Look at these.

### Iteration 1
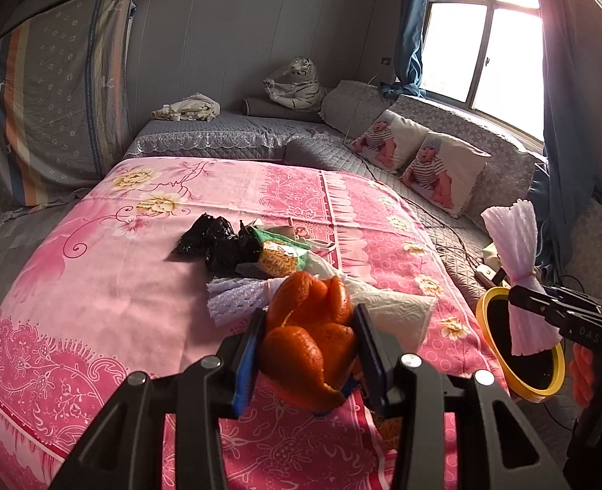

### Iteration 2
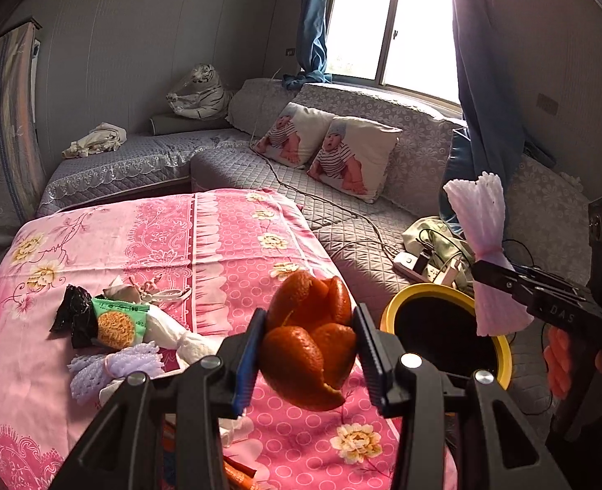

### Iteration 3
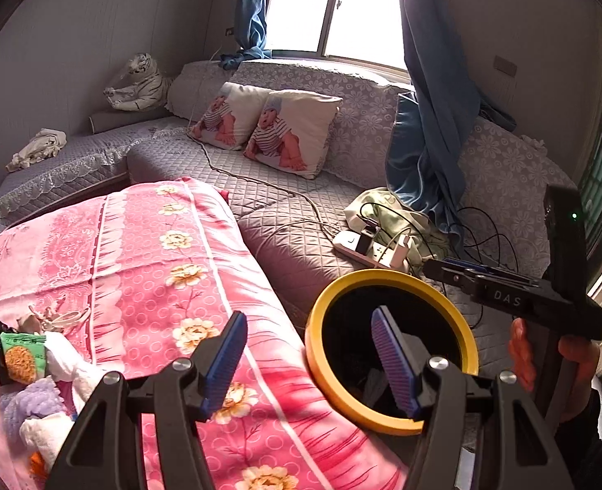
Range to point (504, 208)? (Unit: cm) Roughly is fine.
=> 71 cm
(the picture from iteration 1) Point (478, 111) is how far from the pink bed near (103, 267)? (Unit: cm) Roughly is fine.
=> 216 cm
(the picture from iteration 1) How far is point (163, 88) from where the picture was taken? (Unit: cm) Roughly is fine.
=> 166 cm
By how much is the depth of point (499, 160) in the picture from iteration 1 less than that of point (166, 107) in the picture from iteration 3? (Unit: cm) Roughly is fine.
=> 78 cm
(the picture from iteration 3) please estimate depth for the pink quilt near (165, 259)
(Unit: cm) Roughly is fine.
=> 31 cm
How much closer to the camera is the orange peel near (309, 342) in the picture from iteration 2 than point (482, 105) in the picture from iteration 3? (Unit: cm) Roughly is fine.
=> 65 cm
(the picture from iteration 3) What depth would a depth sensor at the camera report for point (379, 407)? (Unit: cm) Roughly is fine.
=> 40 cm
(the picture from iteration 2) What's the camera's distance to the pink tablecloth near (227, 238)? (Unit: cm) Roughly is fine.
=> 43 cm
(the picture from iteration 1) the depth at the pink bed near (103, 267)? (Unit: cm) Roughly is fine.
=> 26 cm
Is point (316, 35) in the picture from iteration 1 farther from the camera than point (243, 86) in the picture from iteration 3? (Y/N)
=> Y
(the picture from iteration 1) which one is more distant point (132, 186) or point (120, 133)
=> point (120, 133)
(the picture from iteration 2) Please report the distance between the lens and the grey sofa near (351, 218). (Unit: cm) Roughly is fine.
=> 91 cm
